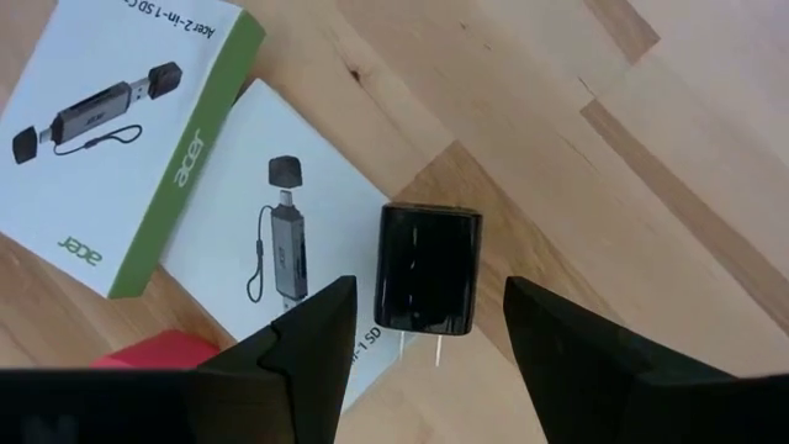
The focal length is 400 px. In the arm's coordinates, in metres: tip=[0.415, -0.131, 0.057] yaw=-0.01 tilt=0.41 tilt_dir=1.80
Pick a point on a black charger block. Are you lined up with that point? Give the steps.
Black charger block: at (427, 269)
Going straight down, the gripper lands at: (434, 290)
Offset right in the image ≈ -0.003 m
Offset up in the image ≈ 0.006 m
Image right, in the arm's axes = (cos(yaw), sin(yaw)) = (cos(-0.01), sin(-0.01)) = (1.000, -0.010)
Image up, in the arm's axes = (-sin(yaw), cos(yaw)) = (0.010, 1.000)
Move = offset right × image right + offset up × image up = -0.003 × (1.000, -0.010) + 0.006 × (0.010, 1.000) = (-0.003, 0.006) m
Goal = tip + move = (0.415, -0.131) + (-0.003, 0.006) = (0.412, -0.125) m
Length of the move = √((-0.003)² + 0.006²) = 0.007 m
Lined up (within 0.02 m)? 0.007 < 0.02, so yes
